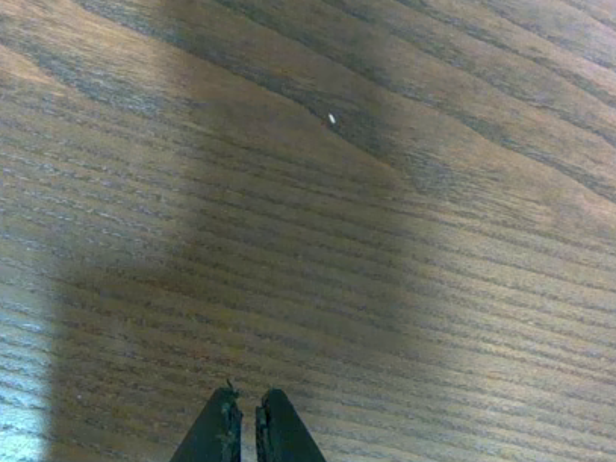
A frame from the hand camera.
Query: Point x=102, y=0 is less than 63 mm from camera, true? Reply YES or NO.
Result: NO.
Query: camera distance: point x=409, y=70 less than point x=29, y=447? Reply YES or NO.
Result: NO.
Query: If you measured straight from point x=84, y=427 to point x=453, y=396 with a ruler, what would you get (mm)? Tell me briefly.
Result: Measured in 3D, the distance from point x=84, y=427 to point x=453, y=396 is 91 mm.
